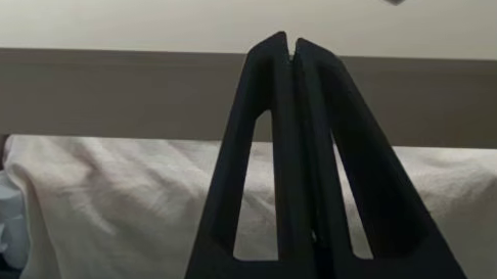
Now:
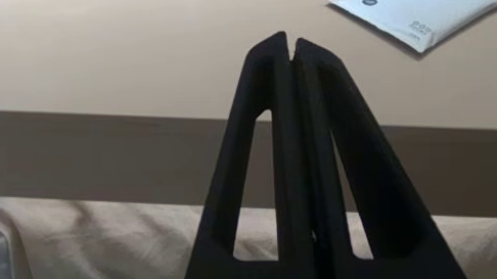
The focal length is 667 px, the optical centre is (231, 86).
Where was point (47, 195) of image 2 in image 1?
[64, 130]
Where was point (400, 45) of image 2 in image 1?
out of view
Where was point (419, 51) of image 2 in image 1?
out of view
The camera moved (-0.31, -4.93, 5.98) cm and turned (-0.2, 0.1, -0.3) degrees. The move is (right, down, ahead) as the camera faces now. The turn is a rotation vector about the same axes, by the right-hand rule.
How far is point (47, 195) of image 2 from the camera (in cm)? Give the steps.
Same point in image 1: (64, 130)
Lens distortion: small
Without the rotation = (64, 130) rotated by (0.2, -0.1, 0.3) degrees = (63, 127)
Disparity in y = 127 - 195 = -68 px
Pixels from centre = 127 - 86 = 41 px
Depth = (focal length * move down - pixels from centre * move ahead) / disparity = (667 * (-4.93) - 41 * 5.98) / (-68) = (-3288.31 - 245.18) / (-68) = -3533.49 / (-68) = 52.0 cm
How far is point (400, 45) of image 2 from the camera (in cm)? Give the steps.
Same point in image 1: out of view, so can't triangulate
Depth by eye: about 50.8 cm
